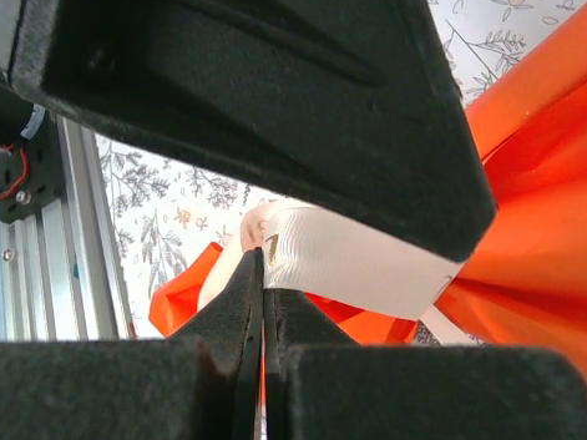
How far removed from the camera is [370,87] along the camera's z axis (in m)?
0.080

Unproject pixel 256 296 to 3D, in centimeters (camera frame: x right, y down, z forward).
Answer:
(-0.8, 1.6, 10.7)

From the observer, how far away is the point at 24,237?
41.0 centimetres

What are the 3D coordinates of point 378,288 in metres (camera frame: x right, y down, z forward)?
(0.022, 0.017, 0.127)

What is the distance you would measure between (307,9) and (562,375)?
0.063 metres

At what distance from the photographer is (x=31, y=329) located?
0.378m

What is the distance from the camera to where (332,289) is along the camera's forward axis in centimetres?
12.2

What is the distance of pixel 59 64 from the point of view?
7.1 centimetres

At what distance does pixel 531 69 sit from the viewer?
23.0 cm

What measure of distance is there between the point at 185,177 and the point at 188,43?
29.0cm

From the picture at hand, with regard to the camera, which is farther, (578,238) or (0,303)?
(0,303)

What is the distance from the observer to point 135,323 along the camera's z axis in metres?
0.342

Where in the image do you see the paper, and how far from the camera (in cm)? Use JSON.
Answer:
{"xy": [575, 217], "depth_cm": 21.0}

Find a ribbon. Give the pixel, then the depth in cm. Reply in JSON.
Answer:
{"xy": [363, 259], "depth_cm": 12.5}

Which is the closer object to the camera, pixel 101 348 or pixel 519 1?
pixel 101 348

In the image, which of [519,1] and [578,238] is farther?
[519,1]

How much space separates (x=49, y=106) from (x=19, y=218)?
400mm

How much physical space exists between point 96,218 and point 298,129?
0.342 meters

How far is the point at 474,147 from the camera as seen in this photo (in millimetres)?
83
